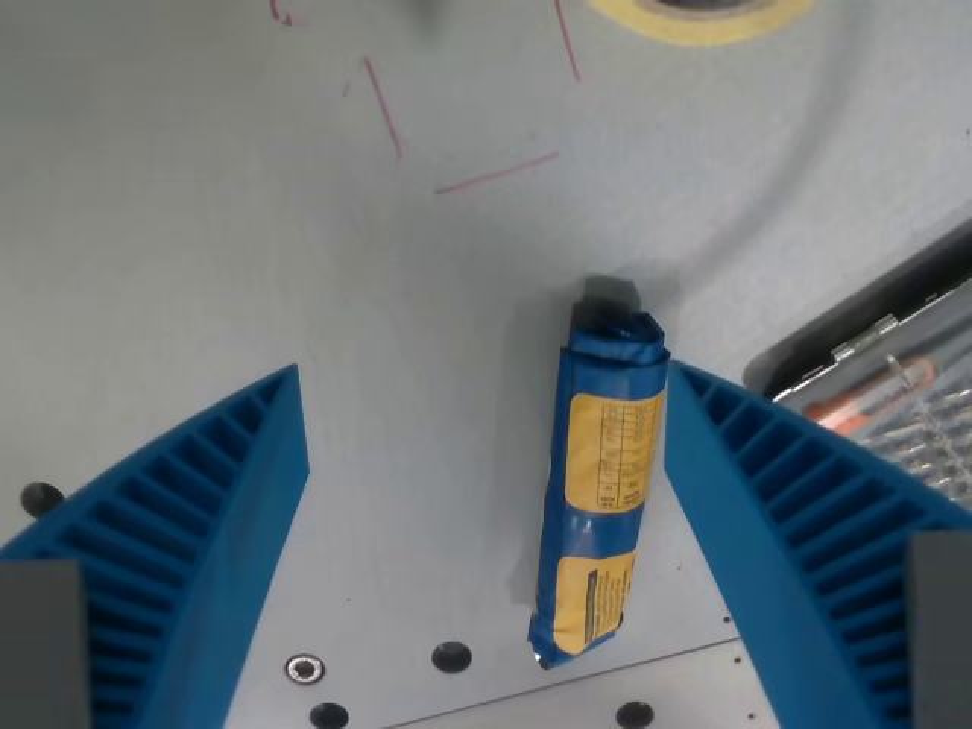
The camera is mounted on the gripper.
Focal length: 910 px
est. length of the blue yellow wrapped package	6 inches
